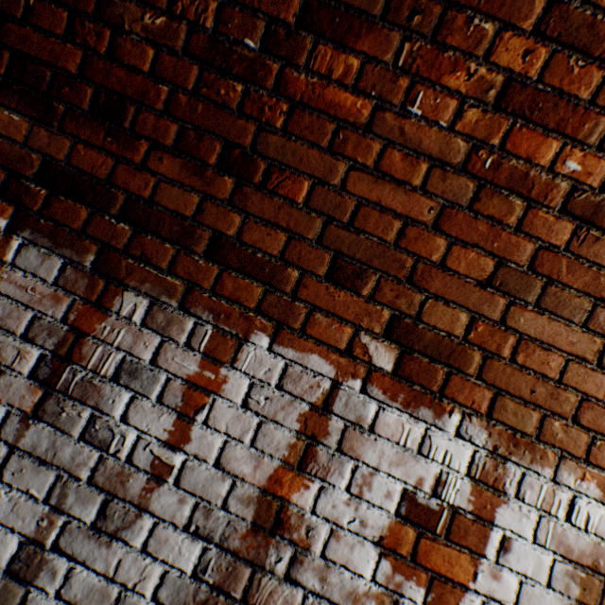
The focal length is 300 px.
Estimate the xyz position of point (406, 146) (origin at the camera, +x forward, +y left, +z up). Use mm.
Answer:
(924, -316, 478)

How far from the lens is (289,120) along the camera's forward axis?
0.95m

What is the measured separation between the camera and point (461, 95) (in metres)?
0.88

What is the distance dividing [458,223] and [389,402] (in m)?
0.59

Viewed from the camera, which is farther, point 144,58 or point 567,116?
point 144,58

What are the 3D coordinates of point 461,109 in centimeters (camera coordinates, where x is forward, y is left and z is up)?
(89, -47, 57)

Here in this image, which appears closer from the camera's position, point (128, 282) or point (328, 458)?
point (328, 458)

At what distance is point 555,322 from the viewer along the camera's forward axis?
936 millimetres

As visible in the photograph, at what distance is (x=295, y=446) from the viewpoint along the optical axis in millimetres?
909

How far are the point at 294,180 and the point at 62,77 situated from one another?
2.78 ft

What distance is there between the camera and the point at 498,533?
89 cm

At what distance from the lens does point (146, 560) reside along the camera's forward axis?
846 mm

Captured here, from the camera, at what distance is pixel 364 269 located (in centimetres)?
96

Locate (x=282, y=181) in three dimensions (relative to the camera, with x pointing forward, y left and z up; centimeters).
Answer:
(97, 7, 39)

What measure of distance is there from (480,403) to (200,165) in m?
1.16

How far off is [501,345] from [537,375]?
0.14 m

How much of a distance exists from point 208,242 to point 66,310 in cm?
49

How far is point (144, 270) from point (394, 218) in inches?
32.1

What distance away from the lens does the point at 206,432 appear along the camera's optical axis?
0.91m

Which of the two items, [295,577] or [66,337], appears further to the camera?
[66,337]

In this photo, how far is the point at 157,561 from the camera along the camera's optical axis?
2.78 ft
